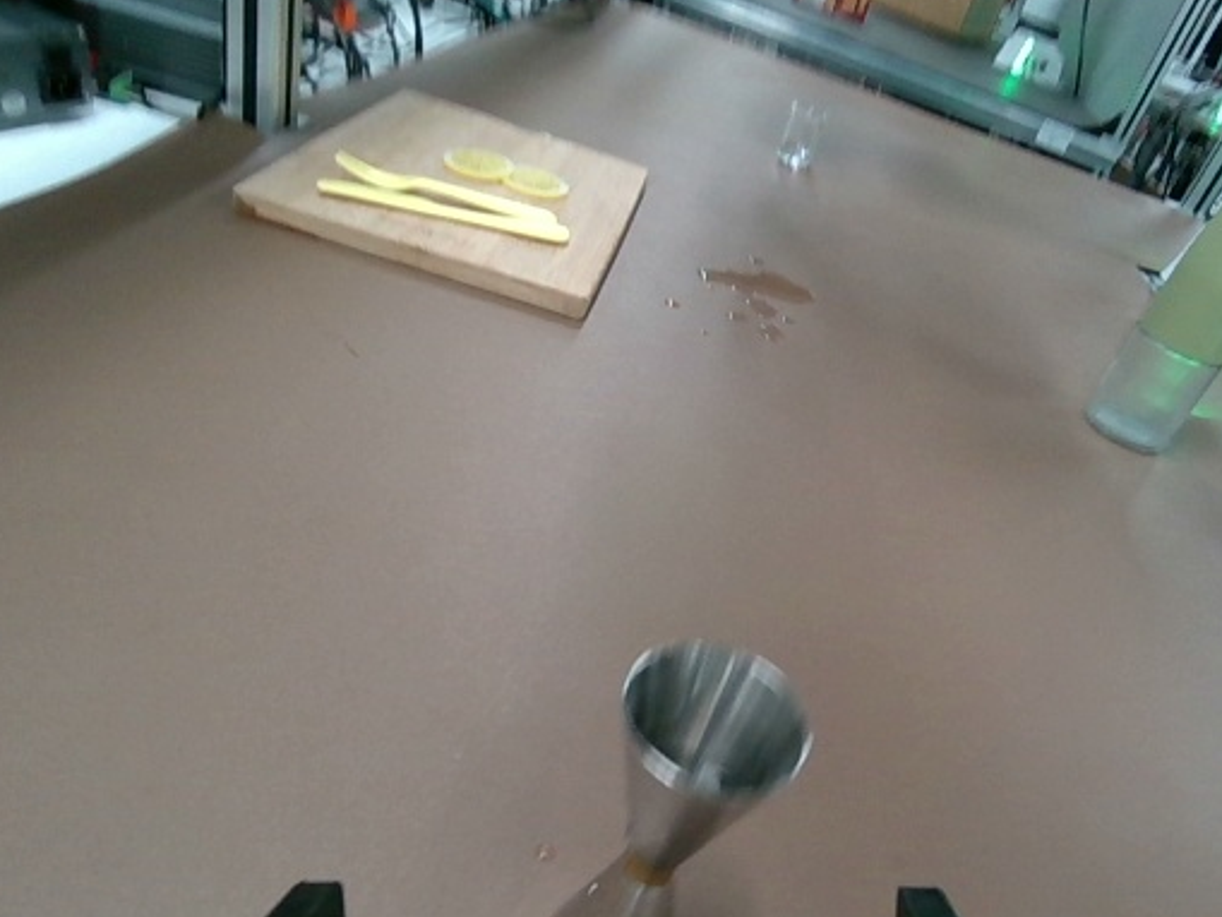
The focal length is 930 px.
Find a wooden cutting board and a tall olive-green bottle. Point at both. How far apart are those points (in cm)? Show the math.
Wooden cutting board: pixel (586, 190), depth ~ 78.4 cm
Tall olive-green bottle: pixel (1215, 289), depth ~ 66.2 cm
Offset across the image ~ 47.8 cm
Depth offset = 78.4 - 66.2 = 12.2 cm
Distance = sqrt(offset across the image**2 + depth offset**2) = sqrt(47.8**2 + 12.2**2) = 49.3 cm
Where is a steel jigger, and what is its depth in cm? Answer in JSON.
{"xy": [675, 814], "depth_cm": 24.8}
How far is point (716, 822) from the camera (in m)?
0.251
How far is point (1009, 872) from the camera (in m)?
0.370
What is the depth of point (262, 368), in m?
0.484
